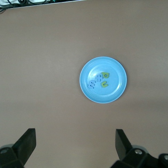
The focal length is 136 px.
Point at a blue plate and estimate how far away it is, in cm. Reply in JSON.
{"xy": [111, 92], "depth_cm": 59.3}
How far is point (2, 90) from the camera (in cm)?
69.5
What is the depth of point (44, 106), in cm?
66.2
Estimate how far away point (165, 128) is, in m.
0.574
